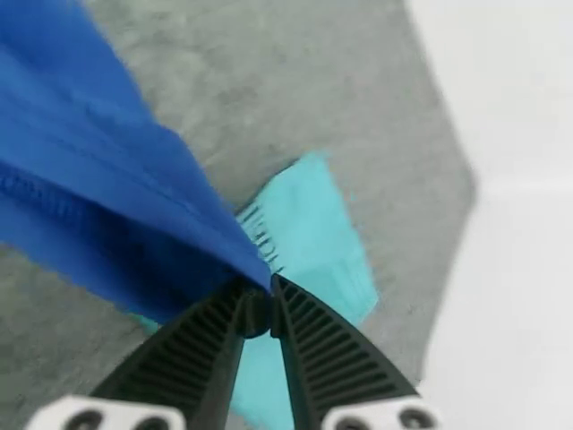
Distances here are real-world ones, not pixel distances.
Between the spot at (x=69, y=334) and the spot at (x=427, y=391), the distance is 0.437m.
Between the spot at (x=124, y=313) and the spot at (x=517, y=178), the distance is 0.568m.
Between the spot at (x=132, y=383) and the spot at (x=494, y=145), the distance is 0.586m.
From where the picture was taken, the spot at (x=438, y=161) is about 0.523m away.
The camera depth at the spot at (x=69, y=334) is 0.209m.
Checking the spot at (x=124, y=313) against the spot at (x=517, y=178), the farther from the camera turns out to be the spot at (x=517, y=178).
